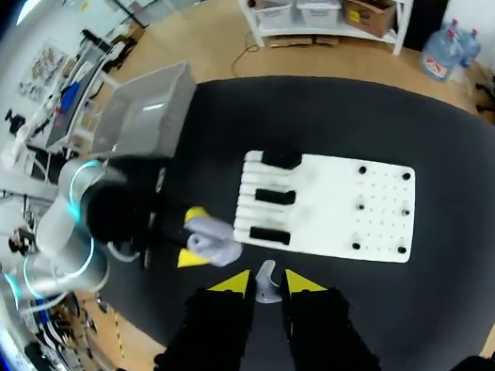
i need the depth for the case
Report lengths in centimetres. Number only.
17.5
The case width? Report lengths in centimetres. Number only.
5.9
